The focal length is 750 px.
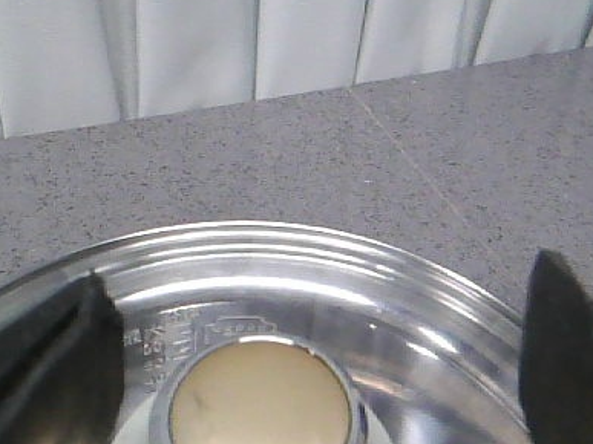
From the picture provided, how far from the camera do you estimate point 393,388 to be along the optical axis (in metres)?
0.272

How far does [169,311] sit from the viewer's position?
0.273 metres

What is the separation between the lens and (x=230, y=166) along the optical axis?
1.776 ft

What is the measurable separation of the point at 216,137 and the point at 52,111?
0.382 ft

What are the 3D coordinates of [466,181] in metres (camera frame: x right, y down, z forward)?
(0.126, -0.030, 0.548)

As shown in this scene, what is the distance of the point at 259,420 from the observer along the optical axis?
0.158 m

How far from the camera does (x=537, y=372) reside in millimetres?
104

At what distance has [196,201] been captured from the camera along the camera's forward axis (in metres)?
0.509

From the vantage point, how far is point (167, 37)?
1.793 ft

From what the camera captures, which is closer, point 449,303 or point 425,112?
point 449,303

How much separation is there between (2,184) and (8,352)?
0.450m

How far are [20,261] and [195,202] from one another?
0.112 m

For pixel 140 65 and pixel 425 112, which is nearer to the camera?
pixel 140 65

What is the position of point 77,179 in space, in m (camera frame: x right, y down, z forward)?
(-0.147, -0.029, 0.516)

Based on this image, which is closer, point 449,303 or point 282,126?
point 449,303

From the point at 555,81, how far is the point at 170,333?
1.699ft

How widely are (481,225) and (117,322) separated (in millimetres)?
430

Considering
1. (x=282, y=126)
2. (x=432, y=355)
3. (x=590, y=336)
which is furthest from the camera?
(x=282, y=126)

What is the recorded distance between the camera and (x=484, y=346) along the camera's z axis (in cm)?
25.5

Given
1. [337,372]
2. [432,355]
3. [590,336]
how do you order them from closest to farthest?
[590,336]
[337,372]
[432,355]

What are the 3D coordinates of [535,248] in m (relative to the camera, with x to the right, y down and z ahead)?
(0.159, 0.018, 0.495)

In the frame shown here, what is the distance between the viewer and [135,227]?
48.5cm

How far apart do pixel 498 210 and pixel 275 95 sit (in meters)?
0.210
